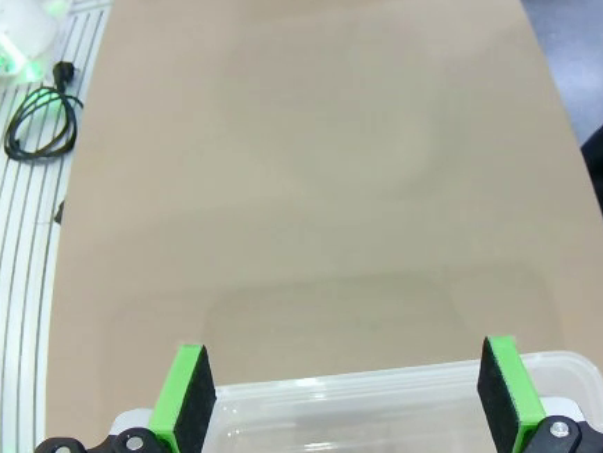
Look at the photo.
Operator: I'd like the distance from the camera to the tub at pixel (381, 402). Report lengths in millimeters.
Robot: ~384 mm
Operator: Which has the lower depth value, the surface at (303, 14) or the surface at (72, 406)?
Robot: the surface at (72, 406)
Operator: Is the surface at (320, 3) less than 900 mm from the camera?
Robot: yes
